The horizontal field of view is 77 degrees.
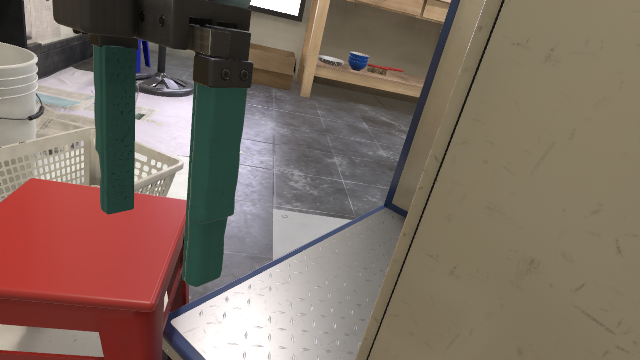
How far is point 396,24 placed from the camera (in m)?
3.335

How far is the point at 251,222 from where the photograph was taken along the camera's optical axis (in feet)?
4.196

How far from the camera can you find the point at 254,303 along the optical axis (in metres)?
0.739

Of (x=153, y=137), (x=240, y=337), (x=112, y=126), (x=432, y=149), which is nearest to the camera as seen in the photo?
(x=112, y=126)

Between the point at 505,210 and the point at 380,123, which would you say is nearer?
the point at 505,210

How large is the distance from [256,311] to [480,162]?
21.65 inches

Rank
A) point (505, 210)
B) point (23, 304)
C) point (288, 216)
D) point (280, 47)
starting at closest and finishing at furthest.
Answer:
point (505, 210) → point (23, 304) → point (288, 216) → point (280, 47)

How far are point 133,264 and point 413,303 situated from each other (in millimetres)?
376

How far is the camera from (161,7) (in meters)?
0.154

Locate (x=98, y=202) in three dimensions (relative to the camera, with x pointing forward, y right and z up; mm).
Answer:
(639, -352, -36)

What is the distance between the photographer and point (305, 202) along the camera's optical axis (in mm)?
1480

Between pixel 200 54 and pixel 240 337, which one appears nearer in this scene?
pixel 200 54

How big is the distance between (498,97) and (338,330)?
0.565m

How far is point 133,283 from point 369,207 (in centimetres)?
113.9

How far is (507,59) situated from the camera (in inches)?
10.45

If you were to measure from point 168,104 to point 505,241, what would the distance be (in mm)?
2101

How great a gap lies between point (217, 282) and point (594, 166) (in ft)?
2.962

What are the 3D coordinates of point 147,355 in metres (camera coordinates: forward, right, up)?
(0.516, -0.221, -0.225)

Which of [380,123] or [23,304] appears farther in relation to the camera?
[380,123]

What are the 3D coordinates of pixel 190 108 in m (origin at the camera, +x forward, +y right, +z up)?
(2.141, -0.690, 0.381)

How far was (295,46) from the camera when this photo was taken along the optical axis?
3.329m

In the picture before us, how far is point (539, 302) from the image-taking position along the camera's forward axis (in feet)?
0.934

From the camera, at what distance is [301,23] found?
3.256 metres
